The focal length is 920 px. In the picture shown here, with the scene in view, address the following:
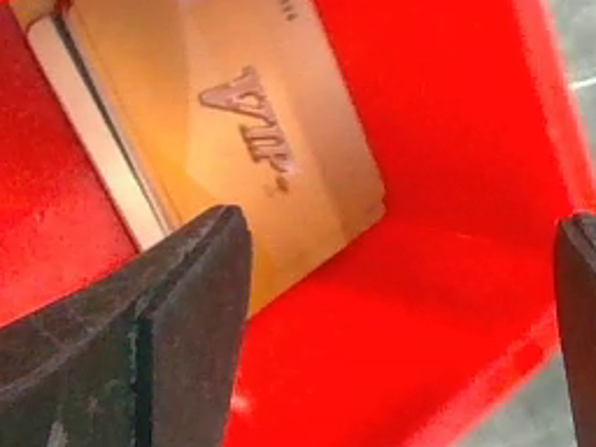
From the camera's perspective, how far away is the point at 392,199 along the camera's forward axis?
24.9 cm

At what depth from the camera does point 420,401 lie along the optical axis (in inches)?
7.46

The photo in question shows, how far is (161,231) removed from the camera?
220mm

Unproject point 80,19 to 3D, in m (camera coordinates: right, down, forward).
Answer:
(-0.046, -0.044, 0.202)

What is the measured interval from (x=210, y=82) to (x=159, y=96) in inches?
0.50

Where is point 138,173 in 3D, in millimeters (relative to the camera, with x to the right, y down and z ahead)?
(-35, -12, 215)

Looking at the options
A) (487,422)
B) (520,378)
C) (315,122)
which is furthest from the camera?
(487,422)

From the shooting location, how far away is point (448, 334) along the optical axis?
0.205m

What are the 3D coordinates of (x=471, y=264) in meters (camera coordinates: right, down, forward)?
(0.042, 0.010, 0.222)

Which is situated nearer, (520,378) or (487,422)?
(520,378)

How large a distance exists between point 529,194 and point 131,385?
0.414ft

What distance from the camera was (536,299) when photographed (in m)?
0.200

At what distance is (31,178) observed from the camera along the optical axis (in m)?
0.206

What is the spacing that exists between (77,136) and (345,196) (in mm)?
71

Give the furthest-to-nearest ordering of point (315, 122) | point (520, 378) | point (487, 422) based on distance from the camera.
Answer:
point (487, 422)
point (315, 122)
point (520, 378)

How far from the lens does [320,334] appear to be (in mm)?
223

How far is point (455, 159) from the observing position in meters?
0.218

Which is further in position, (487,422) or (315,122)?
(487,422)

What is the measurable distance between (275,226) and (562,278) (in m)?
0.111

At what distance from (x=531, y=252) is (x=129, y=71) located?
0.331ft

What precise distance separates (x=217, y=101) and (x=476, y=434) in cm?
14.1

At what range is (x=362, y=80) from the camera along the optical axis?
9.08 inches
